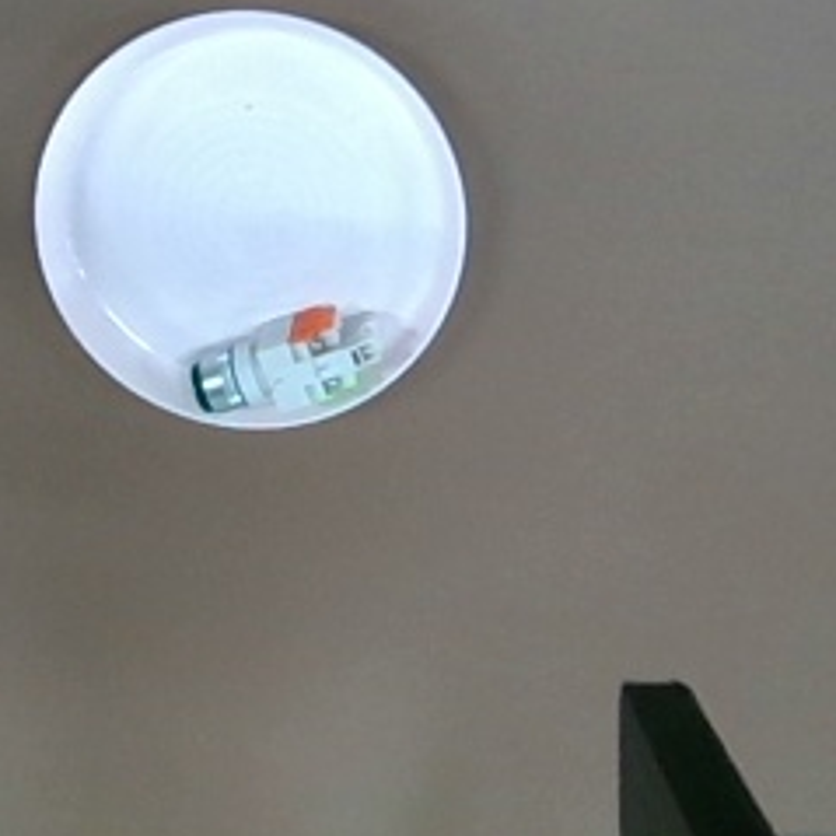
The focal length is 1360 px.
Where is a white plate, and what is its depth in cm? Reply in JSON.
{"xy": [246, 169], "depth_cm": 57.9}
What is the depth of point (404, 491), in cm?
61.9
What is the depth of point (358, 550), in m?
0.63
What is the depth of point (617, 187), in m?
0.57
